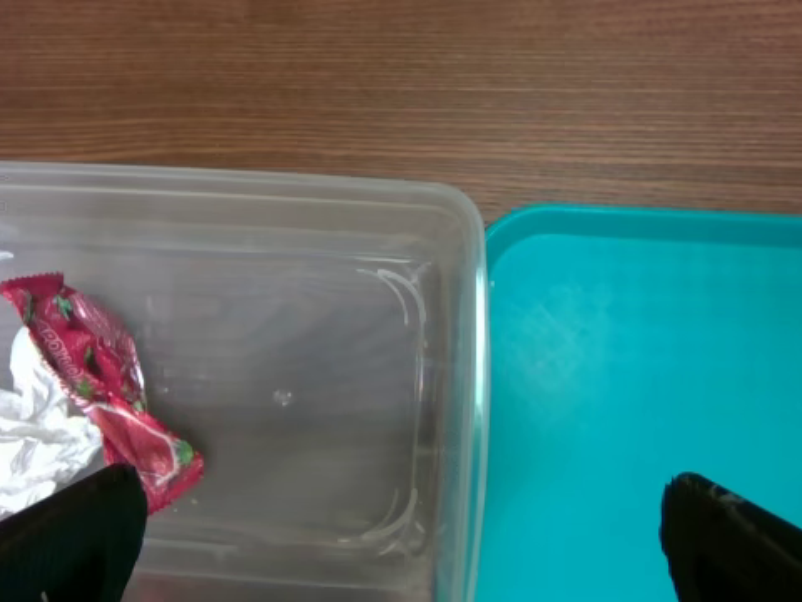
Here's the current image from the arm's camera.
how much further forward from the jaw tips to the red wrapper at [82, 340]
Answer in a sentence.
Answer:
The approach depth from the fingertips to the red wrapper at [82, 340] is about 0.163 m.
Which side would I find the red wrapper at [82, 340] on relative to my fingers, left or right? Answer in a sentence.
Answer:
Relative to my fingers, the red wrapper at [82, 340] is on my left.
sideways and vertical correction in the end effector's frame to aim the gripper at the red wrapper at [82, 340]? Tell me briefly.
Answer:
It's 0.162 m to the left and 0.063 m down.
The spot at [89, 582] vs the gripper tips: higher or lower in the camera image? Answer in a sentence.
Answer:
The spot at [89, 582] is lower in the camera image.
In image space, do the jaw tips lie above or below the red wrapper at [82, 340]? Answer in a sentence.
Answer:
In the image, the jaw tips are below the red wrapper at [82, 340].
